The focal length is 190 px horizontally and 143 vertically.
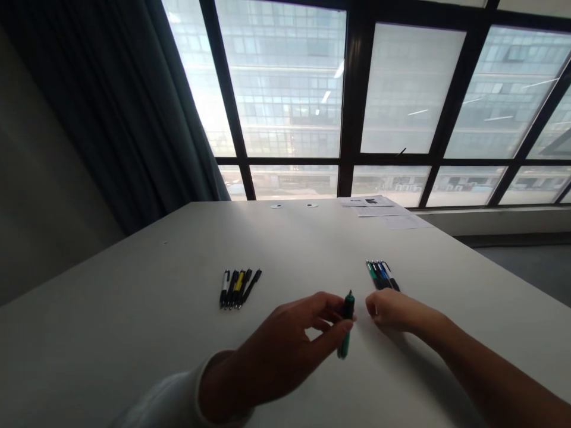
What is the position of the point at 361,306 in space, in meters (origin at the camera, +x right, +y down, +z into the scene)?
(0.163, 0.264, 0.374)

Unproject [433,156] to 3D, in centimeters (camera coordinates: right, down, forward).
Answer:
(121.3, -64.3, 130.6)

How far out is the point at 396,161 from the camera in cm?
140.5

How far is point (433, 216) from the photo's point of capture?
5.106ft

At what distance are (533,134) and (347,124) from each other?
5.427ft

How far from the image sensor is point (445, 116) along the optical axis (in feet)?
3.820

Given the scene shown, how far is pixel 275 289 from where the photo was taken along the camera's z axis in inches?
18.82

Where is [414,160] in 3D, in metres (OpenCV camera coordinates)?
(1.099, -0.615, 1.393)

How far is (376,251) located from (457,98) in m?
1.677

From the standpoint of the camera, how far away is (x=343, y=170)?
1.416 m

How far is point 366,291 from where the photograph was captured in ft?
1.331

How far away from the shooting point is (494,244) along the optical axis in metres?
1.457

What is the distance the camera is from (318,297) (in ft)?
0.663

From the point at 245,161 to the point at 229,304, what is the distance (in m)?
1.346

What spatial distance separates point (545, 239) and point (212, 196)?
116.88 inches

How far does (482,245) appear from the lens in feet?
4.950

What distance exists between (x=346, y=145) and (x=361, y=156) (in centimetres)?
18.8
